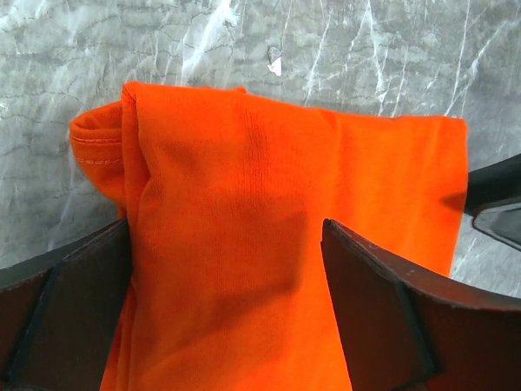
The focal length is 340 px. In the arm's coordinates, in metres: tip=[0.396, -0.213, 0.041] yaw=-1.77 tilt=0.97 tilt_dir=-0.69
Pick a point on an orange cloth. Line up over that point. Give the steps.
Orange cloth: pixel (227, 180)
Going straight down, the gripper lands at: (228, 225)
Offset right in the image ≈ -0.002 m
Offset up in the image ≈ 0.020 m
Image right, in the arm's axes = (cos(yaw), sin(yaw)) = (cos(-1.77), sin(-1.77)) = (-0.198, -0.980)
Image up, in the arm's axes = (-sin(yaw), cos(yaw)) = (0.980, -0.198)
Move = offset right × image right + offset up × image up = -0.002 × (-0.198, -0.980) + 0.020 × (0.980, -0.198) = (0.020, -0.002) m
Target = tip + move = (0.396, -0.213) + (0.020, -0.002) = (0.416, -0.215) m
Length of the move = √(0.020² + (-0.002)²) = 0.02010 m
Lined up already (within 0.02 m)? 0.02010 ≥ 0.02, so no
